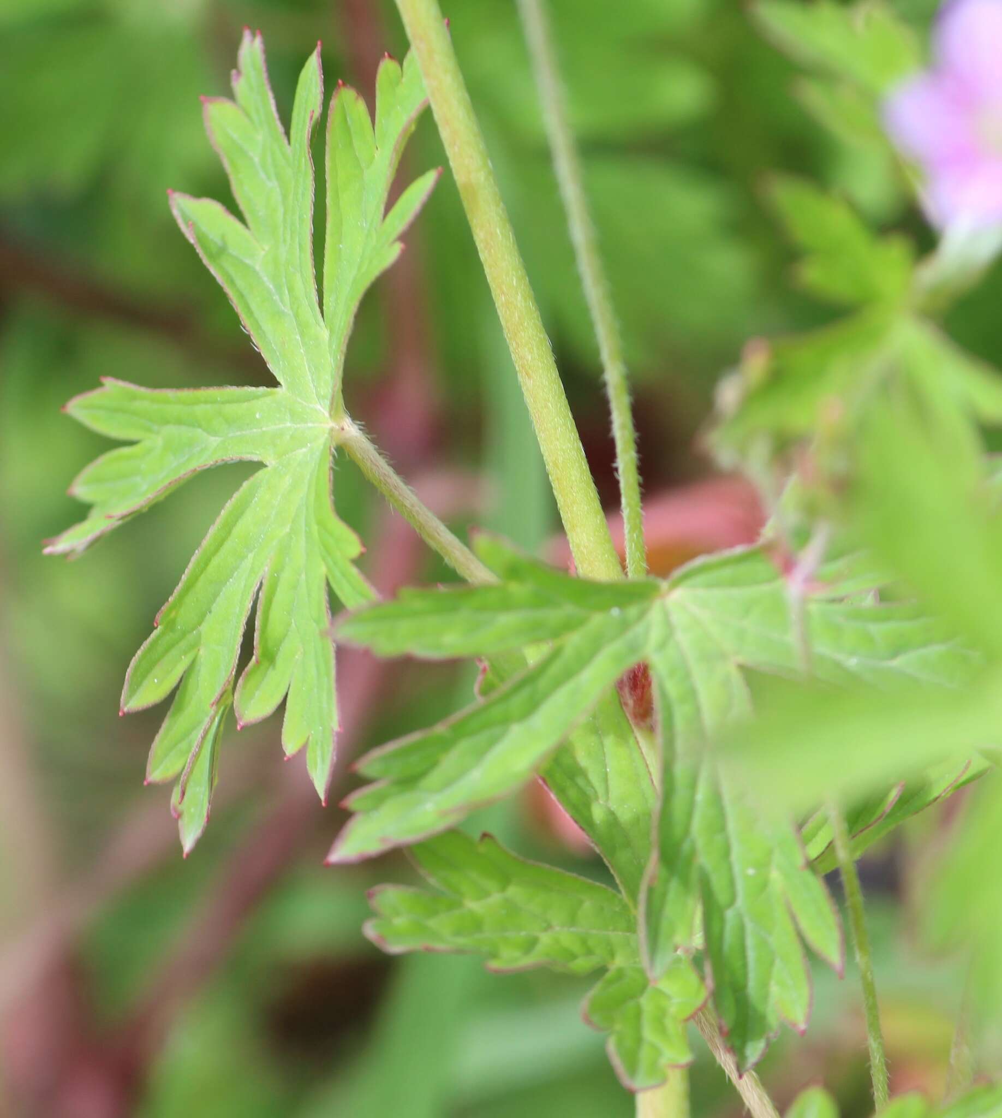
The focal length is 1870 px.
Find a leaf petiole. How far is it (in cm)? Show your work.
Position in the image: (409, 503)
Opposite edges: (338, 425), (483, 581)
Span in the image = √((483 - 338)² + (581 - 425)²) = 213 px
Physical span ≈ 1.5 cm
Depth = focal length · physical span / span in the image = 1870 · 1.5 / 213 = 13.2 cm
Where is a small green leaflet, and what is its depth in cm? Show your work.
Position in the image: (258, 428)
Opposite edges: (186, 848), (314, 54)
Span in the image = √((314 - 186)² + (848 - 54)²) = 804 px
Physical span ≈ 6.2 cm
Depth = focal length · physical span / span in the image = 1870 · 6.2 / 804 = 14.4 cm
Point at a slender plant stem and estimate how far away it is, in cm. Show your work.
Position in the image: (860, 952)
Opposite edges: (833, 803), (884, 1105)
Span in the image = √((884 - 833)² + (1105 - 803)²) = 306 px
Physical span ≈ 2.1 cm
Depth = focal length · physical span / span in the image = 1870 · 2.1 / 306 = 12.8 cm
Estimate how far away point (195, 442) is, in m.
0.15
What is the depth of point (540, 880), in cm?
13.7
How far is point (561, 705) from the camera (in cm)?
12.3
